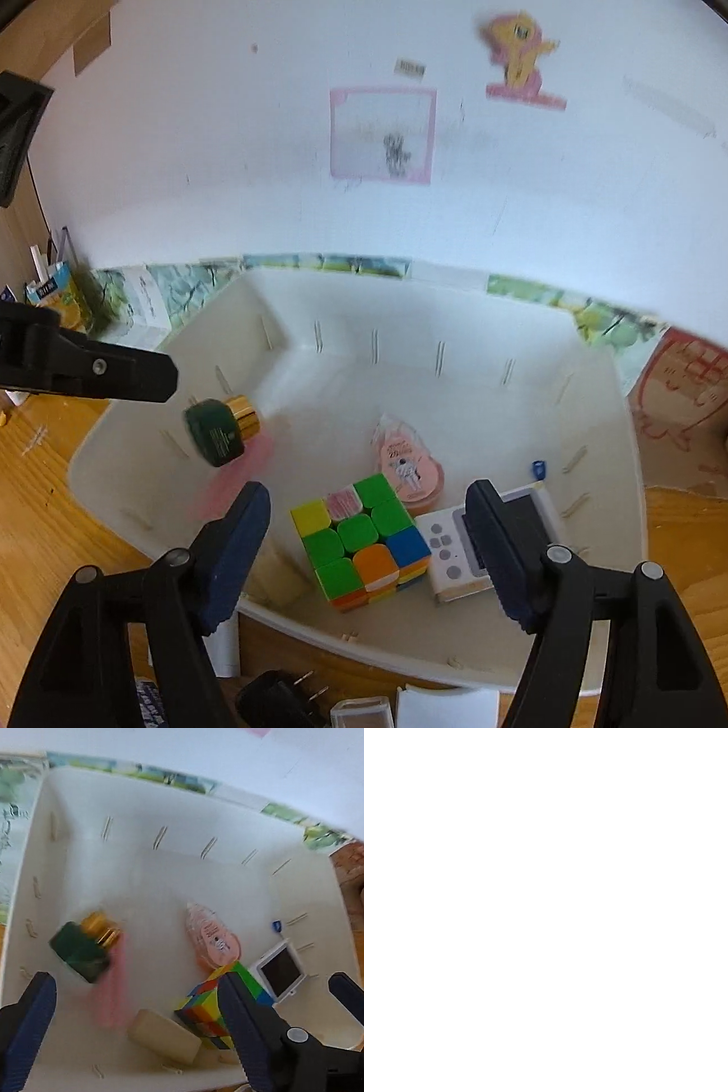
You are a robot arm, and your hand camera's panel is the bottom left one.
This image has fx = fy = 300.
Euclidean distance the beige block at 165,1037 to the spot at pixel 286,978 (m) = 0.153
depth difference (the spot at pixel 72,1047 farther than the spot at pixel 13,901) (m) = 0.056
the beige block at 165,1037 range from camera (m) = 0.213
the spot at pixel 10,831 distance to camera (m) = 0.259
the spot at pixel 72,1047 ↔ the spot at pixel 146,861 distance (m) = 0.202
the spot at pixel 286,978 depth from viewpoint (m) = 0.299
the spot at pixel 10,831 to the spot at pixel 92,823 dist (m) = 0.088
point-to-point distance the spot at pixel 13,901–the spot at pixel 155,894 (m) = 0.166
